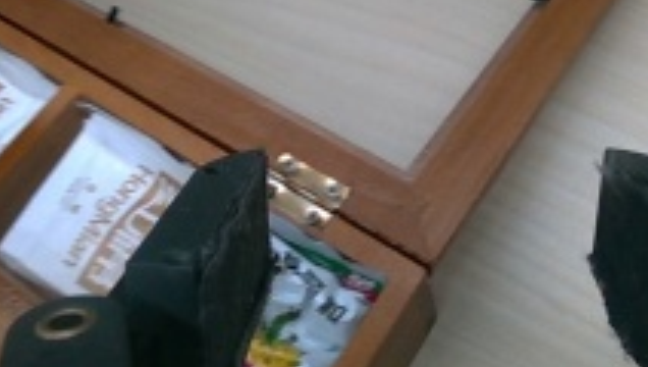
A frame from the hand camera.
For this image, determine the depth of the spot at (218, 108). Tell me briefly. -> About 20.7 cm from the camera.
Which is at a greater distance from the camera, the spot at (405, 154) or the spot at (377, 258)? Tell me briefly. -> It's the spot at (405, 154).
Is the spot at (19, 359) or is the spot at (340, 10) the farther one from the camera? Tell me briefly. -> The spot at (340, 10) is further.
Compare the spot at (151, 365) with the spot at (521, 13): which one is closer to the camera? Tell me briefly. -> Should be the spot at (151, 365).
